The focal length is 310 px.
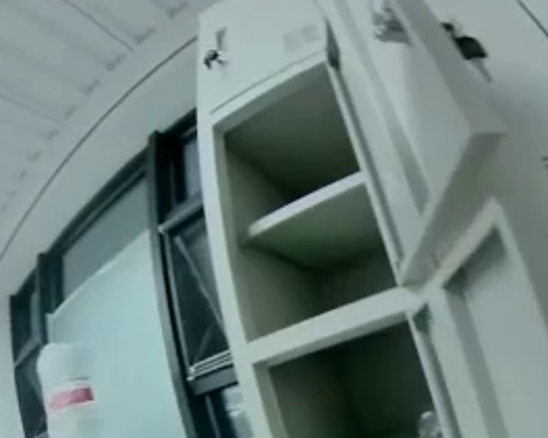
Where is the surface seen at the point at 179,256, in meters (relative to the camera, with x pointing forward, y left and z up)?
(1.780, 0.505, -0.180)

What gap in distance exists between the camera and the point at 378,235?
2.298 feet

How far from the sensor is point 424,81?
8.52 inches

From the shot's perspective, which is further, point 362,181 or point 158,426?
point 158,426

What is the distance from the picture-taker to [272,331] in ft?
1.718

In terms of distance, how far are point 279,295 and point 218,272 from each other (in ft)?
0.457

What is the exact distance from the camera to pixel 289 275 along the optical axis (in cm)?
69.2

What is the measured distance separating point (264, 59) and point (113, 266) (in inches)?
75.55

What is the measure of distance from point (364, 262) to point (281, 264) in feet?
0.803

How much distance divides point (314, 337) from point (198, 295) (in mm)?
1439

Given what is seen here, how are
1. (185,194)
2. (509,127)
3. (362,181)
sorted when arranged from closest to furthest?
(509,127) → (362,181) → (185,194)

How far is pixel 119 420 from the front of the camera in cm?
178.8

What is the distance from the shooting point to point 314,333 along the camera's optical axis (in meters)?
0.398

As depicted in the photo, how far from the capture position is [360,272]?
0.793 metres

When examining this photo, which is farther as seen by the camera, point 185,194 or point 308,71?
point 185,194

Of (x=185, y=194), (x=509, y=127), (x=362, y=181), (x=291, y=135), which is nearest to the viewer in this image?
(x=509, y=127)

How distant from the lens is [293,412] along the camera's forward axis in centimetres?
46.1

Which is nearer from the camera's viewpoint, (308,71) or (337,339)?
(337,339)

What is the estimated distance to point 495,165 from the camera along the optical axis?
0.347 meters

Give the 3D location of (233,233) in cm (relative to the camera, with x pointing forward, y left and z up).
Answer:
(56.8, 6.8, -2.3)

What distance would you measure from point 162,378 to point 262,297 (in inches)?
55.09

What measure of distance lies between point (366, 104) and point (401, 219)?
0.186m

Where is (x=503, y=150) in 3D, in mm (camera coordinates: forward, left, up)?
(348, -277, 110)
